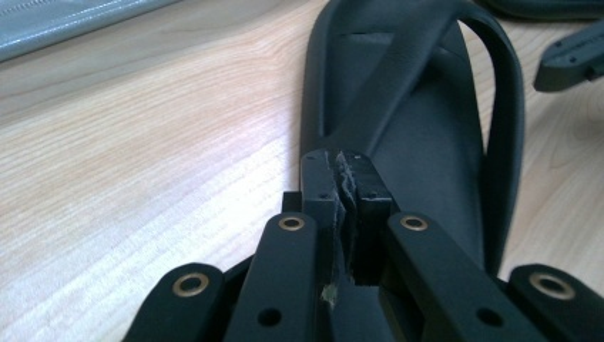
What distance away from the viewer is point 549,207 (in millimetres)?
205

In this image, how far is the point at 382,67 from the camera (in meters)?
0.16

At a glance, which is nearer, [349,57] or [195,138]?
[195,138]

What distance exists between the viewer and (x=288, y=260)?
0.06 meters

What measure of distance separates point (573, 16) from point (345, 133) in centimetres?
31.7

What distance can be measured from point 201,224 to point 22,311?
74 millimetres

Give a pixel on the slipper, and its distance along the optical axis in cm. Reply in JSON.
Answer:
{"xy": [420, 128], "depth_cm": 18.6}

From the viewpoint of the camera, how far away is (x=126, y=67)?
0.575 feet

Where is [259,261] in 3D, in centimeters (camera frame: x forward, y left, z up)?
(6.1, 0.8, -1.8)

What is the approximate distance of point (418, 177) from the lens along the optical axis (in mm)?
173

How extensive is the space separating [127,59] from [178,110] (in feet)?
0.15

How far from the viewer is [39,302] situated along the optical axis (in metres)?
0.12

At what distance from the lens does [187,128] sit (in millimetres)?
169

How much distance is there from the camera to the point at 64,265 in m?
0.13

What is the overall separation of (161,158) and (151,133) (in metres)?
0.02

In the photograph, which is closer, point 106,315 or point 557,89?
point 106,315

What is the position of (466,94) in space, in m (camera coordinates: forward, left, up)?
(0.204, -0.109, 0.051)

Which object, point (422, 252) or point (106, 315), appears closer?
point (422, 252)
